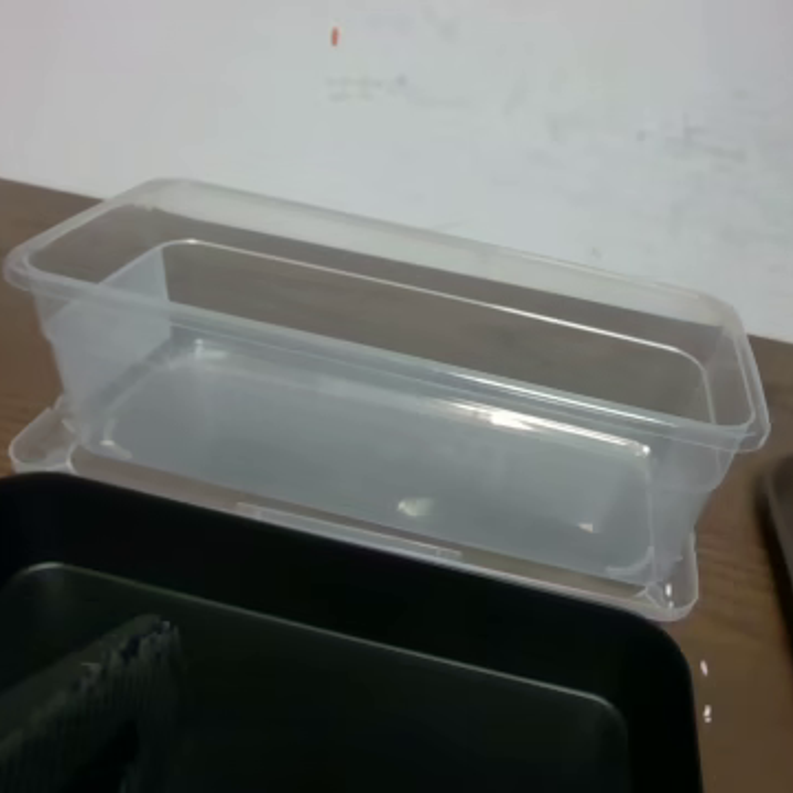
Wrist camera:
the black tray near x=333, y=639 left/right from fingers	6.2 centimeters to the left
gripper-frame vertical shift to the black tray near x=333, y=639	13.9 centimeters down
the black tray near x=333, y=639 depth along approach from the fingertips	14.1 centimeters
